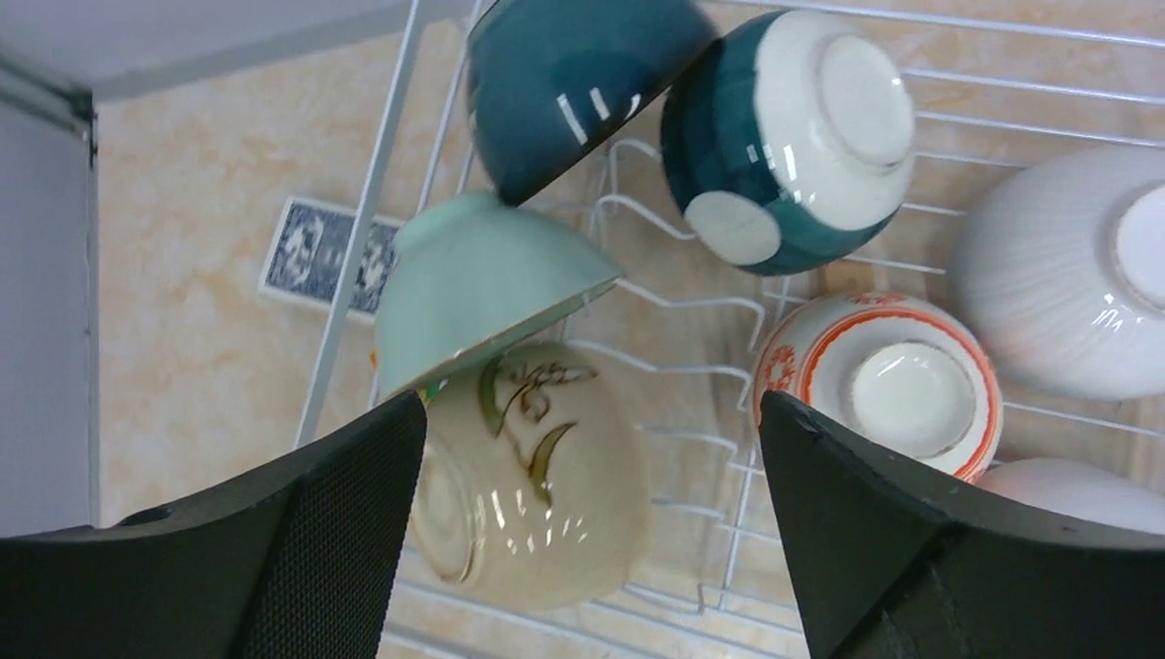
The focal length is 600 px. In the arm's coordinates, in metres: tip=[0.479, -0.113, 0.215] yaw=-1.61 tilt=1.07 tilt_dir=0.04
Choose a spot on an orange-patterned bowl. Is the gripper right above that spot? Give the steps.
Orange-patterned bowl: at (867, 353)
Where the gripper would land: (625, 421)
Error right in the picture ~ 0.098 m
Error up in the picture ~ 0.028 m
Picture right, in the arm's axes = (cos(yaw), sin(yaw)) = (cos(-1.61), sin(-1.61)) = (-0.039, -0.999)
Picture up, in the arm's axes = (-sin(yaw), cos(yaw)) = (0.999, -0.039)
Move = error right * picture right + error up * picture up = 0.098 * (-0.039, -0.999) + 0.028 * (0.999, -0.039) = (0.024, -0.099) m
Target = tip + move = (0.479, -0.113) + (0.024, -0.099) = (0.503, -0.212) m
Length of the move = sqrt(0.024**2 + (-0.099)**2) = 0.102 m
Lined up (within 0.02 m)? 0.102 >= 0.02, so no
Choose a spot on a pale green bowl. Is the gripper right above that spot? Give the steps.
Pale green bowl: at (499, 271)
Where the gripper would land: (625, 421)
Error right in the picture ~ -0.043 m
Error up in the picture ~ 0.054 m
Picture right, in the arm's axes = (cos(yaw), sin(yaw)) = (cos(-1.61), sin(-1.61)) = (-0.039, -0.999)
Picture up, in the arm's axes = (-sin(yaw), cos(yaw)) = (0.999, -0.039)
Move = error right * picture right + error up * picture up = -0.043 * (-0.039, -0.999) + 0.054 * (0.999, -0.039) = (0.056, 0.041) m
Target = tip + move = (0.479, -0.113) + (0.056, 0.041) = (0.535, -0.072) m
Length of the move = sqrt(0.056**2 + 0.041**2) = 0.069 m
Lined up (within 0.02 m)? 0.069 >= 0.02, so no
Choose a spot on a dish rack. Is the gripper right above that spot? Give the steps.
Dish rack: at (697, 618)
Where the gripper would land: (625, 421)
Error right in the picture ~ 0.026 m
Error up in the picture ~ -0.100 m
Picture right, in the arm's axes = (cos(yaw), sin(yaw)) = (cos(-1.61), sin(-1.61)) = (-0.039, -0.999)
Picture up, in the arm's axes = (-sin(yaw), cos(yaw)) = (0.999, -0.039)
Move = error right * picture right + error up * picture up = 0.026 * (-0.039, -0.999) + (-0.100) * (0.999, -0.039) = (-0.101, -0.022) m
Target = tip + move = (0.479, -0.113) + (-0.101, -0.022) = (0.378, -0.135) m
Length of the move = sqrt((-0.101)**2 + (-0.022)**2) = 0.103 m
Lined up (within 0.02 m)? 0.103 >= 0.02, so no
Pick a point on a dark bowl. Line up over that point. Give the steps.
Dark bowl: at (576, 61)
Where the gripper would land: (625, 421)
Error right in the picture ~ -0.016 m
Error up in the picture ~ 0.140 m
Picture right, in the arm's axes = (cos(yaw), sin(yaw)) = (cos(-1.61), sin(-1.61)) = (-0.039, -0.999)
Picture up, in the arm's axes = (-sin(yaw), cos(yaw)) = (0.999, -0.039)
Move = error right * picture right + error up * picture up = -0.016 * (-0.039, -0.999) + 0.140 * (0.999, -0.039) = (0.140, 0.011) m
Target = tip + move = (0.479, -0.113) + (0.140, 0.011) = (0.619, -0.102) m
Length of the move = sqrt(0.140**2 + 0.011**2) = 0.140 m
Lined up before the move (within 0.02 m)? 0.140 >= 0.02, so no
